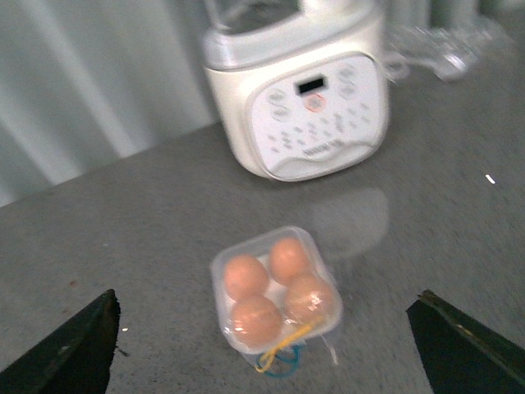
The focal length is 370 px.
How far is the white kitchen machine at column 297, row 78 displaced vertically from the end effector's aim, in the end effector frame? Measure in inches. -> Up 0.5 in.
tcp to the white kitchen machine at column 297, row 78 along the approach axis, how far
Measure in inches. -> 12.5 in.
How far apart are the jaw tips and the top egg at column 289, row 258? Measure in inches. -> 9.0 in.
Measure the sideways offset of the white kitchen machine at column 297, row 78 from the jaws. Measure in inches. -> Right 2.3 in.
